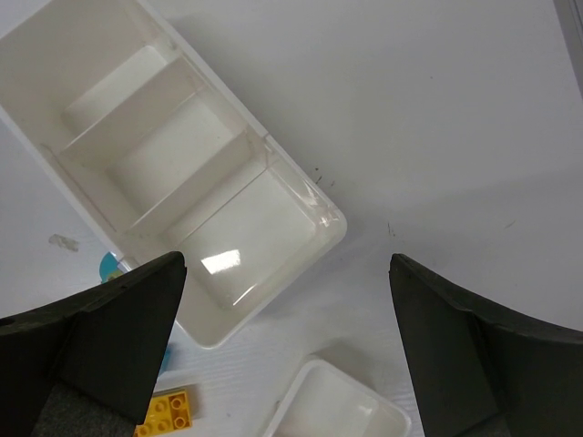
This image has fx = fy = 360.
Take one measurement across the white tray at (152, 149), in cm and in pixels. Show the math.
True size ≈ 14.2 cm
Edges: (84, 218), (227, 88)
Apparent size = √((227 − 84)² + (218 − 88)²) = 193 px
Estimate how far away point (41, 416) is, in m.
0.071
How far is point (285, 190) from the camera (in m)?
0.356
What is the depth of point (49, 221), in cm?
34.8
